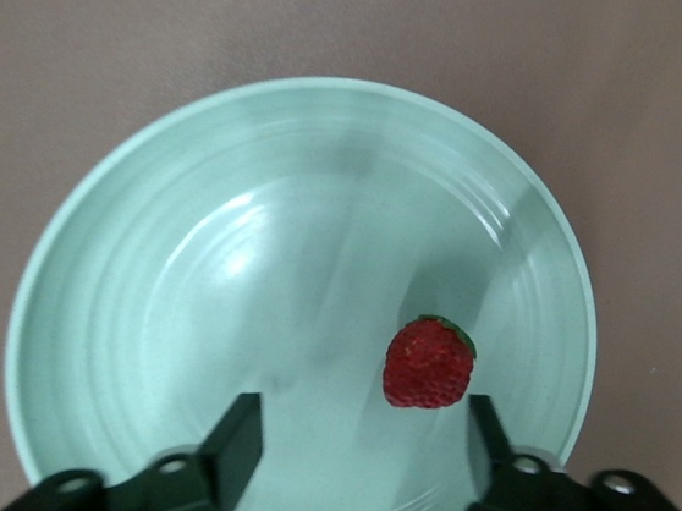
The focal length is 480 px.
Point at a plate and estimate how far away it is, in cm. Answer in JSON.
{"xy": [182, 241], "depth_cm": 16.6}
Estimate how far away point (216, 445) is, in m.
0.12
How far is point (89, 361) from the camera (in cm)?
16.1
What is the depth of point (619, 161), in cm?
19.5
